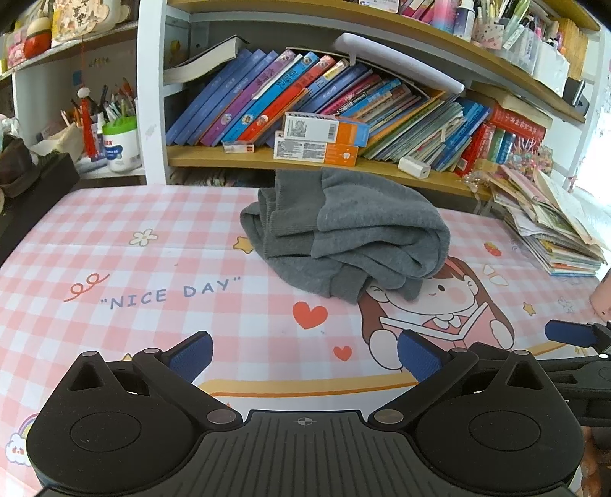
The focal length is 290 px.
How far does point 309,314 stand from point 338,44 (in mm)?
413

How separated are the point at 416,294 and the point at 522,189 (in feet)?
1.316

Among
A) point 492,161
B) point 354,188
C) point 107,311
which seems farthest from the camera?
point 492,161

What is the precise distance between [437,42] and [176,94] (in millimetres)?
498

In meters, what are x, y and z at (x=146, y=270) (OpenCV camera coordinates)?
(-0.179, 0.006, 0.286)

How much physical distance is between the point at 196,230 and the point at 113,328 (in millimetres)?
172

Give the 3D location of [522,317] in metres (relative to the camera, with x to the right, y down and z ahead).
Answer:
(0.294, 0.072, 0.302)

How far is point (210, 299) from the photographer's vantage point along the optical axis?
0.884 ft

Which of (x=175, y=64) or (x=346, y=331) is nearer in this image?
(x=346, y=331)

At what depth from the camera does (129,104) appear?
0.461 meters

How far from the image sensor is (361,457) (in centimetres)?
4.7

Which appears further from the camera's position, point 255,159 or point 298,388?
point 255,159

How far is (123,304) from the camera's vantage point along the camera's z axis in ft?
0.806

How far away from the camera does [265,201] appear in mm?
316

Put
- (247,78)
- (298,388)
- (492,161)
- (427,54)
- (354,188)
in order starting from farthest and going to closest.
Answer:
(492,161)
(427,54)
(247,78)
(354,188)
(298,388)

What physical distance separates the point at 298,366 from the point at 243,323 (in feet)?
0.210

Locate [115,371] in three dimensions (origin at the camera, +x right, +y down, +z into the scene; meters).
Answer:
(-0.065, 0.036, 0.077)

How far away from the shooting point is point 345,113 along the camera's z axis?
46.8cm

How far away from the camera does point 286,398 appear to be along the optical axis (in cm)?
20.4

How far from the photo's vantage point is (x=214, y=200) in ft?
1.361

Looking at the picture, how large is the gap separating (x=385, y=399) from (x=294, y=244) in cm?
16.9

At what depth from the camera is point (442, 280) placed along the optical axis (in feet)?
1.114

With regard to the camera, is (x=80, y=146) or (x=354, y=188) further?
(x=80, y=146)
